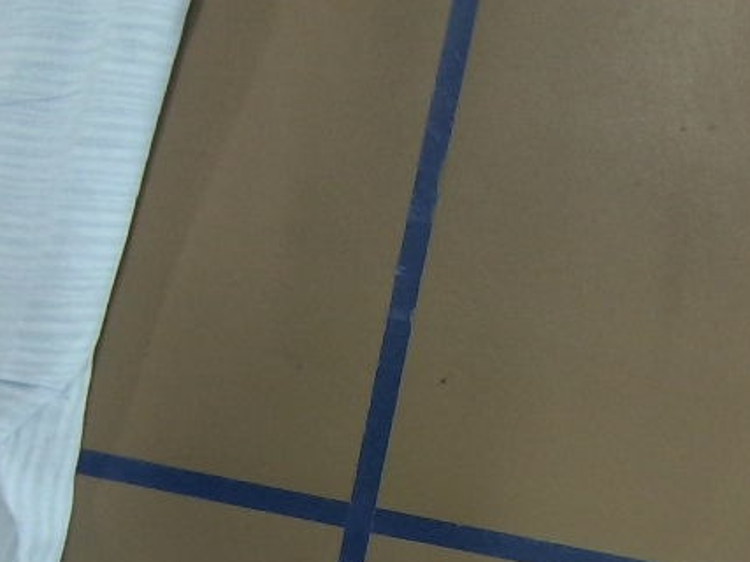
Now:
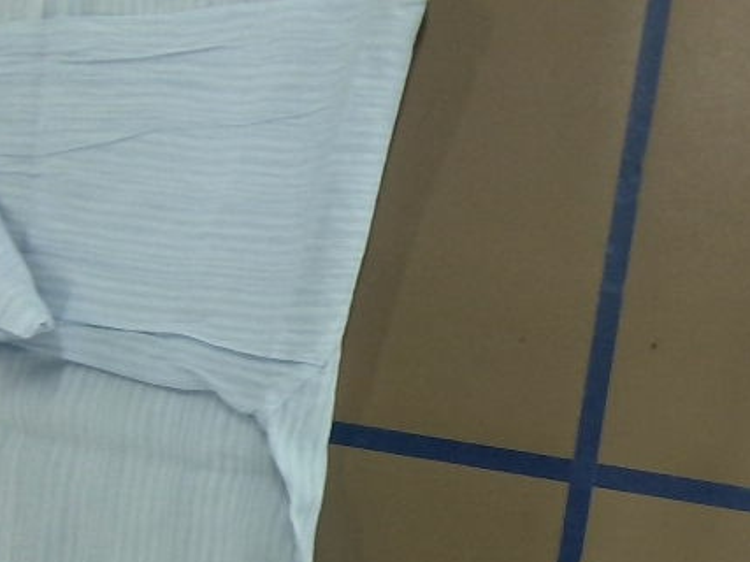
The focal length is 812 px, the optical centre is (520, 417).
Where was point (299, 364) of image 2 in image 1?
[34, 387]
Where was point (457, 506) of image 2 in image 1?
[219, 549]
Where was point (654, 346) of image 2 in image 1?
[443, 382]
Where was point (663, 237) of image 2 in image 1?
[458, 262]
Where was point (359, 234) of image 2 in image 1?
[110, 240]
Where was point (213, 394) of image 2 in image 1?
out of view
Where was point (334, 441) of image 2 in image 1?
[83, 473]
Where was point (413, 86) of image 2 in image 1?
[184, 72]
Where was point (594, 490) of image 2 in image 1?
[371, 537]
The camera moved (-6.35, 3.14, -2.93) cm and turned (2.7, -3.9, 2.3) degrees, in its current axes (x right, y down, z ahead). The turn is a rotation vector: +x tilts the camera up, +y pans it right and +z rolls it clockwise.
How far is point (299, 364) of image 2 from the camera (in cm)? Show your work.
In image 1: (34, 387)
Lens distortion: small
Corrected for the turn = (34, 387) rotated by (-2.7, 3.9, -2.3) degrees = (106, 443)
Disparity in x = 106 - 299 = -193 px
Pixels from centre = 106 - 520 = -414 px
Depth = (focal length * move right - pixels from centre * move ahead) / disparity = (812 * (-6.35) - (-414) * (-2.93)) / (-193) = (-5156.2 - 1213.02) / (-193) = -6369.22 / (-193) = 33.0 cm
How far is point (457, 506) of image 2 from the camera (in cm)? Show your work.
In image 1: (219, 549)
Lens distortion: small
Corrected for the turn = (219, 549) rotated by (-2.7, 3.9, -2.3) degrees = (284, 596)
Disparity in x = 284 - 457 = -173 px
Pixels from centre = 284 - 520 = -236 px
Depth = (focal length * move right - pixels from centre * move ahead) / disparity = (812 * (-6.35) - (-236) * (-2.93)) / (-173) = (-5156.2 - 691.48) / (-173) = -5847.68 / (-173) = 33.8 cm
